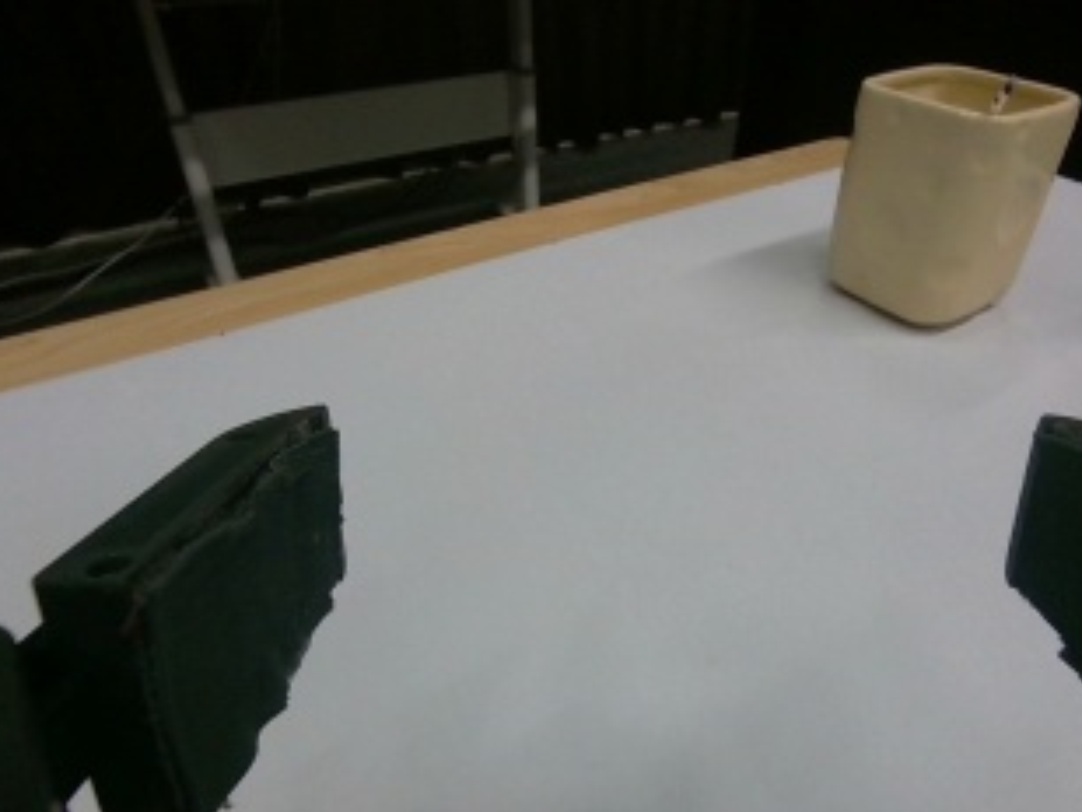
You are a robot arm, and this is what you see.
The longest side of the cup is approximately 14.1 centimetres.
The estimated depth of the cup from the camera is 35.2 centimetres.
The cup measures 9.8 centimetres across.
